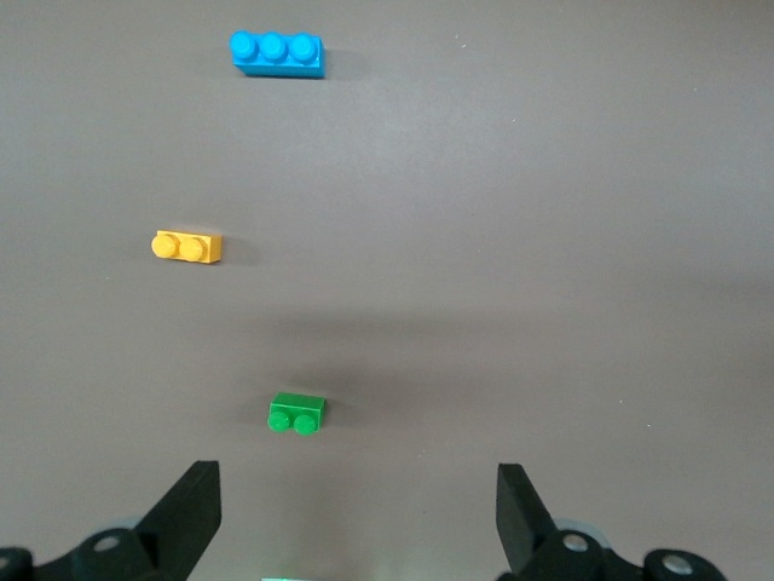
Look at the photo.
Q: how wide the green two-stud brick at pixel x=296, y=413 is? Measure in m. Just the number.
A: 0.068
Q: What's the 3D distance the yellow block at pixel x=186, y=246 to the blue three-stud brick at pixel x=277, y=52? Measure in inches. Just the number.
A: 9.2
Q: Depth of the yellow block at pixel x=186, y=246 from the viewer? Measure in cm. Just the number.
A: 53.1
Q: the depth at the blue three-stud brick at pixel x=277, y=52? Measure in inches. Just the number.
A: 19.4
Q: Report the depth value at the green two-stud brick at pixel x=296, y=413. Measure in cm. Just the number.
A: 57.9
